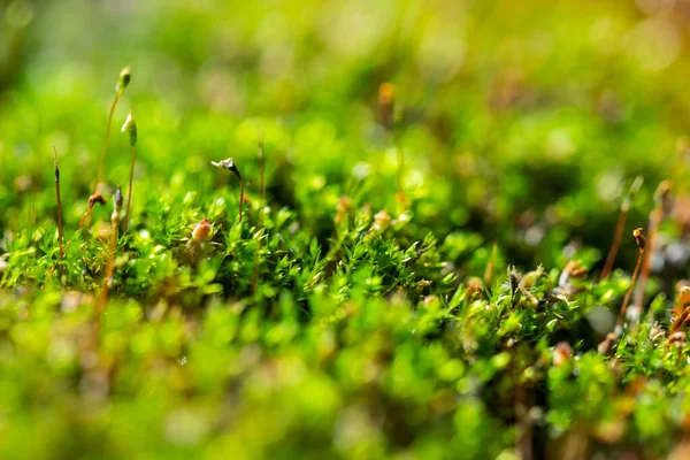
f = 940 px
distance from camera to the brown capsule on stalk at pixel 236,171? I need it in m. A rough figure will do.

0.08 m

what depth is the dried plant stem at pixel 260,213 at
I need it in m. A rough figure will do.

0.09 m

